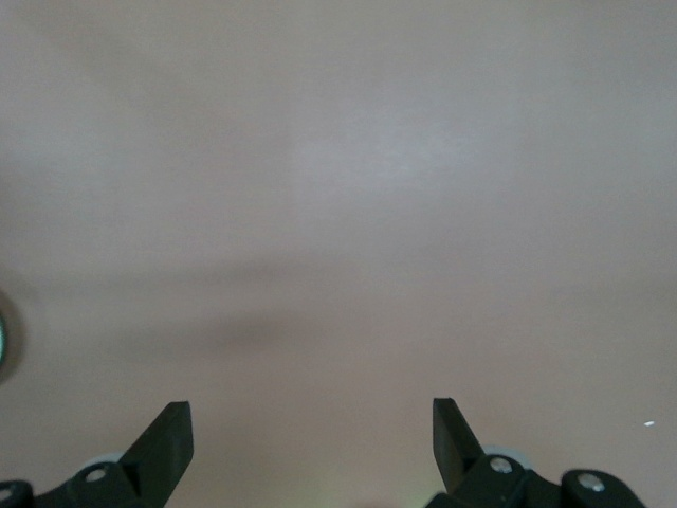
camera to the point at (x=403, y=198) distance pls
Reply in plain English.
The point at (x=403, y=198) lies at roughly 0.615 m from the camera.
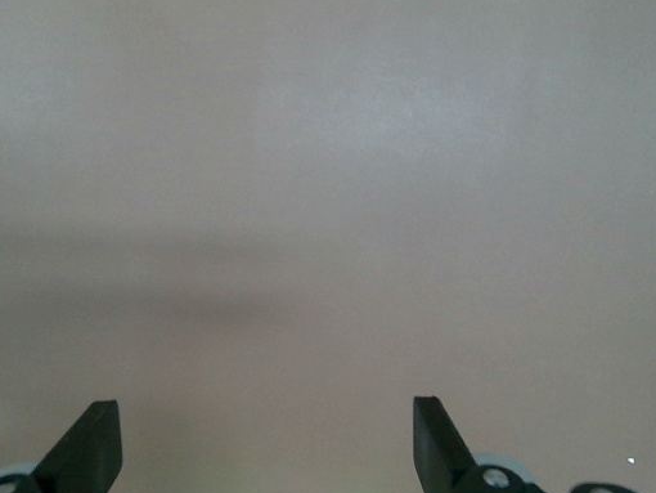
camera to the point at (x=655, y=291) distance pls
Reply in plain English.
The point at (x=655, y=291) lies at roughly 0.699 m from the camera.
